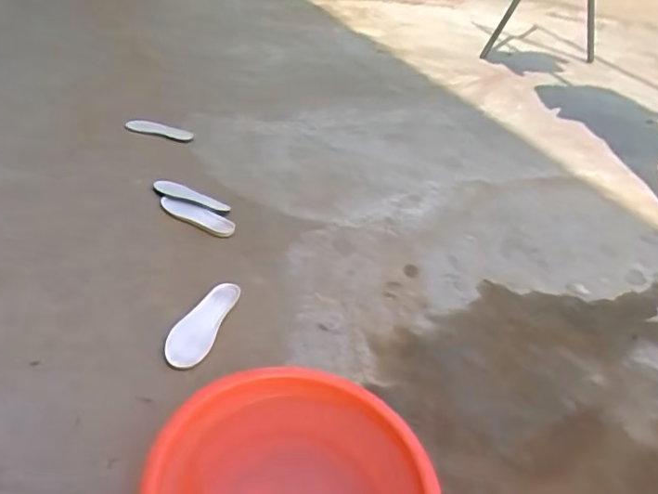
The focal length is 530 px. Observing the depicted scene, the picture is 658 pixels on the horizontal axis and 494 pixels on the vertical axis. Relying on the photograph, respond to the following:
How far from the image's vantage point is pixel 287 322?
3.398 feet

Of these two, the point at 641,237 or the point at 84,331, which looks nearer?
the point at 84,331

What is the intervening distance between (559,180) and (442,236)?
60.1 cm

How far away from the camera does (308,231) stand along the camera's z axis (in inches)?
52.58

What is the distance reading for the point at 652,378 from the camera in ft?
3.491

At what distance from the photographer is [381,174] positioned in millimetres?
1594

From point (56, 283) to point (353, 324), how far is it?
0.614m

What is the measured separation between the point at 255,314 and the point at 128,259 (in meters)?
0.354

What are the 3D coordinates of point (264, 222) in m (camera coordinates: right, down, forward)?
(-0.167, -0.064, 1.377)

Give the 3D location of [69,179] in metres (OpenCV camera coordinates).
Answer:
(-0.746, -0.193, 1.484)

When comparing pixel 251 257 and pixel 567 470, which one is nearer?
pixel 567 470

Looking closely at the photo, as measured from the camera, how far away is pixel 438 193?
1.622 m

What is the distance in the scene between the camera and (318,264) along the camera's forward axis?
47.64 inches

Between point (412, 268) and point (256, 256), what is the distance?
0.356 meters

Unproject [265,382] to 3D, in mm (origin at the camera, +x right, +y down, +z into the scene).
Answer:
(-93, 199, 781)

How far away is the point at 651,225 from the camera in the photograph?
5.234 feet

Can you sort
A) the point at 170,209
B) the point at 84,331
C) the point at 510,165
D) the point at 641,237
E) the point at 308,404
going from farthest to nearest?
the point at 510,165 → the point at 641,237 → the point at 170,209 → the point at 84,331 → the point at 308,404

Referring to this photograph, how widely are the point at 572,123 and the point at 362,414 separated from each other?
184.7 centimetres

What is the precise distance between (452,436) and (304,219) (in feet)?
2.249

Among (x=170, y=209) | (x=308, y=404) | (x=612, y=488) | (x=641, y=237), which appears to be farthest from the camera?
(x=641, y=237)

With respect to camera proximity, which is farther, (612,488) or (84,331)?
(84,331)

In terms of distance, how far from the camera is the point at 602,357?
1088mm

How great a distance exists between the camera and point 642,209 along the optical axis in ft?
5.509
